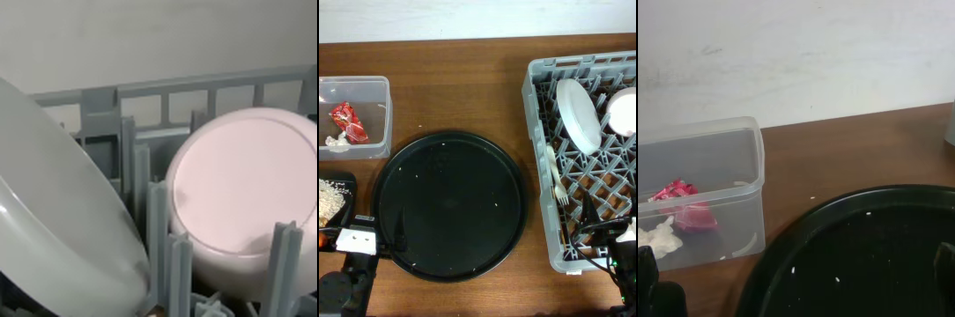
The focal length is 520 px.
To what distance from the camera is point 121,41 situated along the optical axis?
59.2 centimetres

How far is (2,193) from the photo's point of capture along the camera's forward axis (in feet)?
0.713

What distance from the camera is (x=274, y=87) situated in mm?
477

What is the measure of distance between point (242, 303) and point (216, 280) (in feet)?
0.088

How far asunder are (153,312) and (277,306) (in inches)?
3.12

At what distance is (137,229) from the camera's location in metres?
0.355

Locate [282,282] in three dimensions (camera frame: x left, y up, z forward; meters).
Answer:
(-0.062, -0.065, 0.289)

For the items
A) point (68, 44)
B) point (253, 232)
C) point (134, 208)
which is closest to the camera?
point (253, 232)

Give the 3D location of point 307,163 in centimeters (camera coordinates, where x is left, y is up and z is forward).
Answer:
(-7.9, -0.3, 31.4)

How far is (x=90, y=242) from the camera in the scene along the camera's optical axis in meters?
0.272

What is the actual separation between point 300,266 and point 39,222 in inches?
5.78

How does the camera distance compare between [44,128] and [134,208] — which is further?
[134,208]

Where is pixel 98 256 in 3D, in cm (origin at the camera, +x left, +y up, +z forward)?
(3.0, -5.0, 26.4)

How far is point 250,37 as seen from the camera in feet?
2.010

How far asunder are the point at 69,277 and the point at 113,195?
12.8 centimetres

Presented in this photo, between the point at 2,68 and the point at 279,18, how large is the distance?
300 mm

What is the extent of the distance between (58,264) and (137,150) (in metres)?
0.141

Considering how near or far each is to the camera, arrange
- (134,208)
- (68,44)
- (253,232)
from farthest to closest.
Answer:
1. (68,44)
2. (134,208)
3. (253,232)

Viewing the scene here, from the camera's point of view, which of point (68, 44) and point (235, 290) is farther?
point (68, 44)

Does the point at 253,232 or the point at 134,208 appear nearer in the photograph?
the point at 253,232

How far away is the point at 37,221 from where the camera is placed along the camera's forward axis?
22.5 cm

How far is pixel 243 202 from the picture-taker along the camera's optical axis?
30.9 cm

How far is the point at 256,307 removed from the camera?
0.331m
